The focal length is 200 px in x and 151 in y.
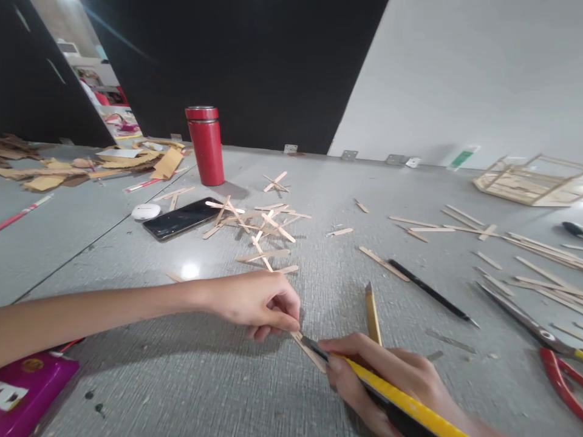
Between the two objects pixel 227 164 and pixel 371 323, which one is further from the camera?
pixel 227 164

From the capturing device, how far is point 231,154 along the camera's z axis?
27.36 inches

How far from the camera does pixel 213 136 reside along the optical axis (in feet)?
1.317

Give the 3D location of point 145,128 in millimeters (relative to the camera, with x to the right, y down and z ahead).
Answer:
(-596, -496, 701)

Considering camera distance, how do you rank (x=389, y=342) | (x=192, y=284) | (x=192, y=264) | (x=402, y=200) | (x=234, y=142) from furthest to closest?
(x=234, y=142) → (x=402, y=200) → (x=192, y=264) → (x=389, y=342) → (x=192, y=284)

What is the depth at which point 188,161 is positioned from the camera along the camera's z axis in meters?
0.597

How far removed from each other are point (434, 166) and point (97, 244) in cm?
105.8

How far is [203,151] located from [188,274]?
1.156ft

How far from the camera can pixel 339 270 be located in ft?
1.109

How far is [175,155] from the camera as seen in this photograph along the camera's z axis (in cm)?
56.7

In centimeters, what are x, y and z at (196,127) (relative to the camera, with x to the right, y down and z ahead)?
(-19.6, -25.0, 37.3)

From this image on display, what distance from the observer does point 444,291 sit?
1.130ft

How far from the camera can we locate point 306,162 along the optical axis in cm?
71.9

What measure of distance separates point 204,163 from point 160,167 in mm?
171

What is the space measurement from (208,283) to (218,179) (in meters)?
0.392

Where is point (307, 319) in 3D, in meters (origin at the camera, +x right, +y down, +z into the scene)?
(0.018, 0.171, 0.262)

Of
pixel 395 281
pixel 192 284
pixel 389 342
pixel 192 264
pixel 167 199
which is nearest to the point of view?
pixel 192 284

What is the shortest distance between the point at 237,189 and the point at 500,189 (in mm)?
707

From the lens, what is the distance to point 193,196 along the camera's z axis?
441 mm

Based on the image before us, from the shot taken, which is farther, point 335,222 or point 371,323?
point 335,222

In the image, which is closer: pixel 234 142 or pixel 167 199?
pixel 167 199

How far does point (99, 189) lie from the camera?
0.409 meters

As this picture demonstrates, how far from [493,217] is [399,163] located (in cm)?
37.3
